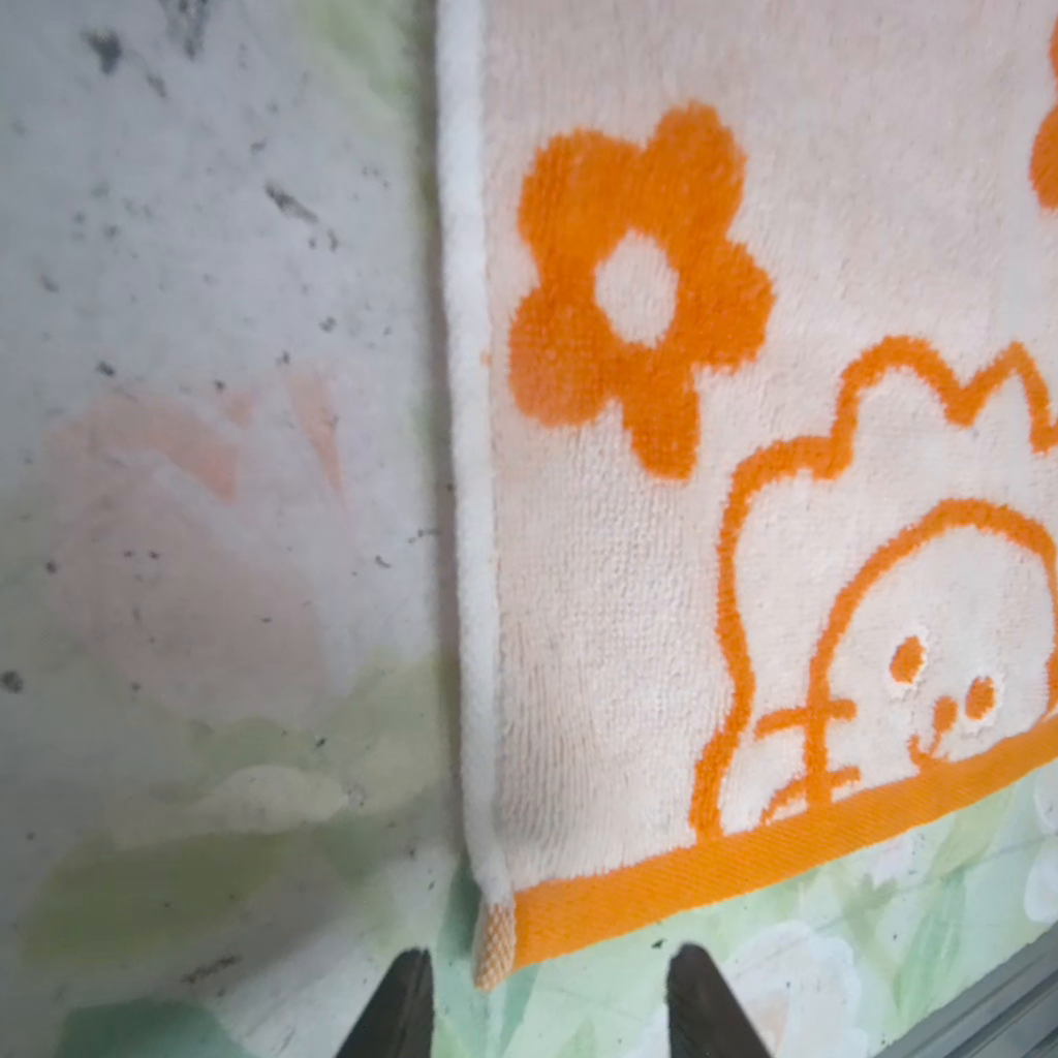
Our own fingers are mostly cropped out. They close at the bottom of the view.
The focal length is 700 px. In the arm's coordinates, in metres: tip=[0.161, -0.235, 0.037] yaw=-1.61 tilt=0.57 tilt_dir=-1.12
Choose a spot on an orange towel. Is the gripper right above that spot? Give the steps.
Orange towel: pixel (822, 269)
Going straight down, the gripper lands at: (465, 888)
Error right in the picture ≈ 0.071 m
Error up in the picture ≈ 0.098 m
Picture right, in the arm's axes = (cos(yaw), sin(yaw)) = (cos(-1.61), sin(-1.61)) = (-0.039, -0.999)
Picture up, in the arm's axes = (-sin(yaw), cos(yaw)) = (0.999, -0.039)
Move = error right × picture right + error up × picture up = 0.071 × (-0.039, -0.999) + 0.098 × (0.999, -0.039) = (0.095, -0.075) m
New position = tip + move = (0.161, -0.235) + (0.095, -0.075) = (0.256, -0.310) m
Length of the move = √(0.095² + (-0.075)²) = 0.121 m
Lined up (within 0.02 m)? 0.121 ≥ 0.02, so no
